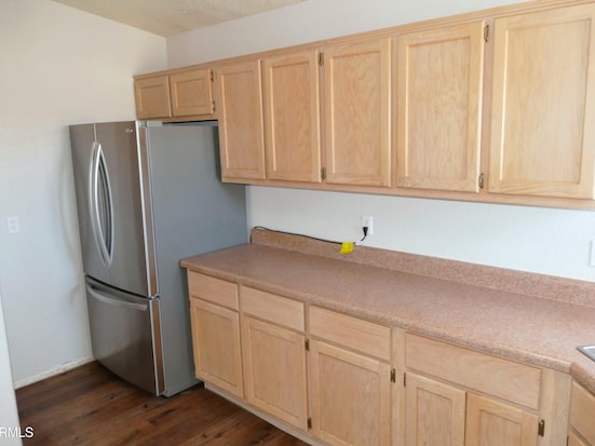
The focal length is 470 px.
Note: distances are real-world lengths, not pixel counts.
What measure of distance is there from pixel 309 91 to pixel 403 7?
612 mm

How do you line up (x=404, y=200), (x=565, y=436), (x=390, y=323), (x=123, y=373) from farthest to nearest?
(x=123, y=373) > (x=404, y=200) > (x=390, y=323) > (x=565, y=436)

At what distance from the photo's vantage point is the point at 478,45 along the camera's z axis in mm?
1759

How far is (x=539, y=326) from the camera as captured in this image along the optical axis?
172 centimetres

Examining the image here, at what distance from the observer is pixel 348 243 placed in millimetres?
2679

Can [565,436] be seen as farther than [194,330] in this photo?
No

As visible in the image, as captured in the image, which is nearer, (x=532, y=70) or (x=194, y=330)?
(x=532, y=70)

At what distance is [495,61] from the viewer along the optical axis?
1722mm

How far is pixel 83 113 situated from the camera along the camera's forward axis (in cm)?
325

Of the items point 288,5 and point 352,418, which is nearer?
point 352,418

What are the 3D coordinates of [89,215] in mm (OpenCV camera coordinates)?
(-1358, -49, 3087)

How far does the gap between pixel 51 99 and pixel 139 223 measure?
3.71 ft

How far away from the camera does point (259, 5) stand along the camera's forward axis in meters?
2.84

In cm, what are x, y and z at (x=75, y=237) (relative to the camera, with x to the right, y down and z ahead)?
(-154, 10, 328)

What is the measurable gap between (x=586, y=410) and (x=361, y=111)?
1427 mm

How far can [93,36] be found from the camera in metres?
3.24

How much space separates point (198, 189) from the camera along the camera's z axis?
2.91 meters

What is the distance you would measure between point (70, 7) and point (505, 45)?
9.07 feet

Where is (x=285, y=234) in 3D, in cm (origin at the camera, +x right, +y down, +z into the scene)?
(-8, 8, 300)

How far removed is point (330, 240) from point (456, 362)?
1.20 meters

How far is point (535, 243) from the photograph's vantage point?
80.2 inches

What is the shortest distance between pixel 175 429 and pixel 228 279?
89 centimetres

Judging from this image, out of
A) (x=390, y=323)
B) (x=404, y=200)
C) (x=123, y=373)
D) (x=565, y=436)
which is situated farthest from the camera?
(x=123, y=373)
